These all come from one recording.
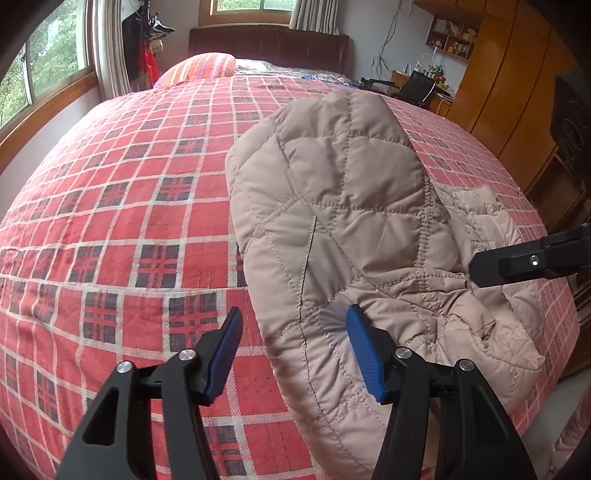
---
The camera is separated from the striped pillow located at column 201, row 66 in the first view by 979 millimetres.
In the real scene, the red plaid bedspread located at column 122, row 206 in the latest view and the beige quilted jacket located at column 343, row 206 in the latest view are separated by 246 millimetres, point to point.
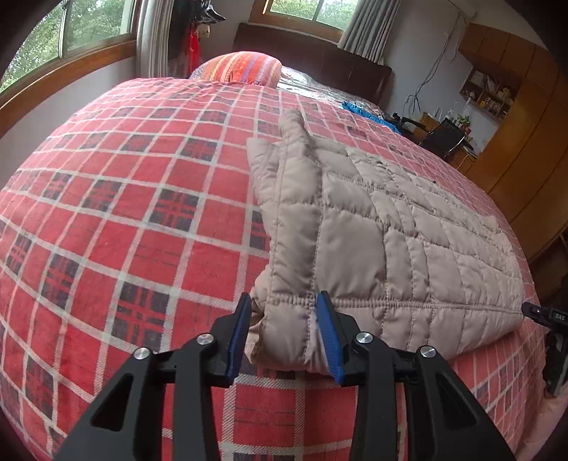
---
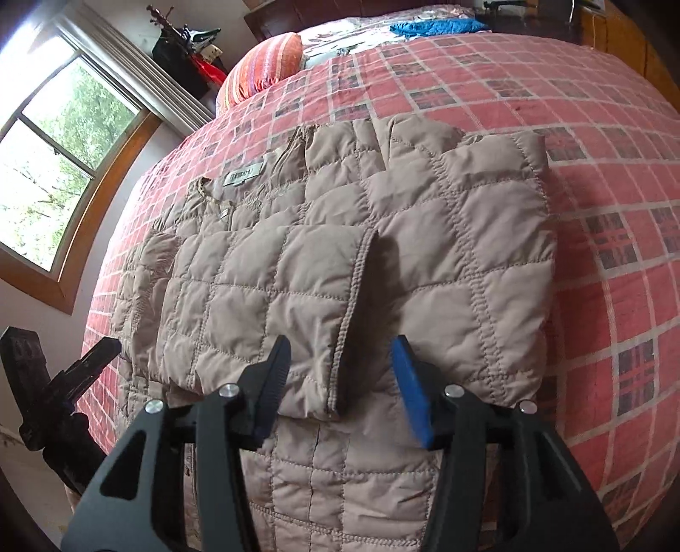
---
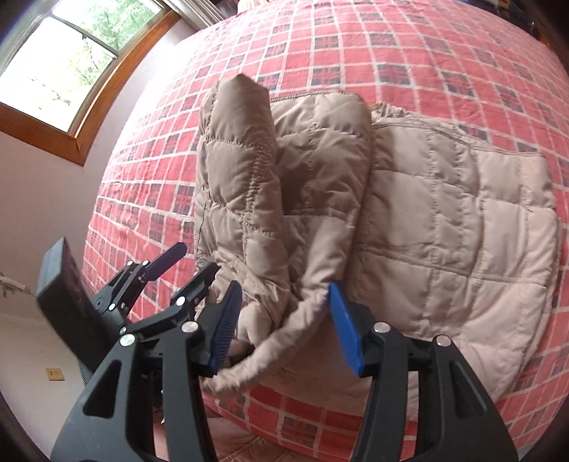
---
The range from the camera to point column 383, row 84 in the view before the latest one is 260 millimetres.
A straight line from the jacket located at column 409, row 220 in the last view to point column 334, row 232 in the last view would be 62 millimetres long.
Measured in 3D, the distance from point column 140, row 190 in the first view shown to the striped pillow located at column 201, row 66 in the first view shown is 1378 millimetres.
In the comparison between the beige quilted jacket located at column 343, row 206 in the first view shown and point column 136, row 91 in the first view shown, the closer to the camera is the beige quilted jacket located at column 343, row 206 in the first view shown.
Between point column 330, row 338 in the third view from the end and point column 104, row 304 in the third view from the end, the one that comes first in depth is point column 330, row 338 in the third view from the end.
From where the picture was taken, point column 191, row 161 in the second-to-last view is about 440 millimetres away.
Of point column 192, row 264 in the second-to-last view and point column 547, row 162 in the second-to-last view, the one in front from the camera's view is point column 547, row 162 in the second-to-last view.
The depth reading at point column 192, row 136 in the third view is 542 millimetres.
